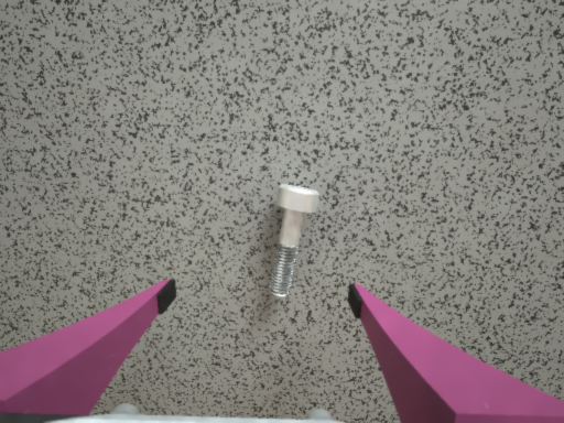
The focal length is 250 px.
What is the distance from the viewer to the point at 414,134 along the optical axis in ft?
0.456

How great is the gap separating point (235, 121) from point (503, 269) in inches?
7.22

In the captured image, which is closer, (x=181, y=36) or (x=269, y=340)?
(x=181, y=36)

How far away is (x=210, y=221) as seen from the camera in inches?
6.03

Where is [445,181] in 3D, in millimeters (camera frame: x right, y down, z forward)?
(94, -17, 143)

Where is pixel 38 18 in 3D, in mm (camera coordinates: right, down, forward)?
(-135, -107, 137)

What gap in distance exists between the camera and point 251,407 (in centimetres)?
17.6

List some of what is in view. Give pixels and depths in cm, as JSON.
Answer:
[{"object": "bolt", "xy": [290, 232], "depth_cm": 13.4}]

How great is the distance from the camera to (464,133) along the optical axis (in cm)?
13.8

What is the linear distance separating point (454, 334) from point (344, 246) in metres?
0.093

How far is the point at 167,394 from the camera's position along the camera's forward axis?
17.7 centimetres

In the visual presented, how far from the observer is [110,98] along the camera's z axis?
0.143 m

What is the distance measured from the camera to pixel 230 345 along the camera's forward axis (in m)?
0.168

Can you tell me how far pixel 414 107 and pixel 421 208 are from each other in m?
0.057

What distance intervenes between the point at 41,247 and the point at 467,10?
0.284 meters

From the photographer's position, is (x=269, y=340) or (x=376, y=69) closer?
(x=376, y=69)

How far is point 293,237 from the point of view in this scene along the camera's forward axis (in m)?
0.135
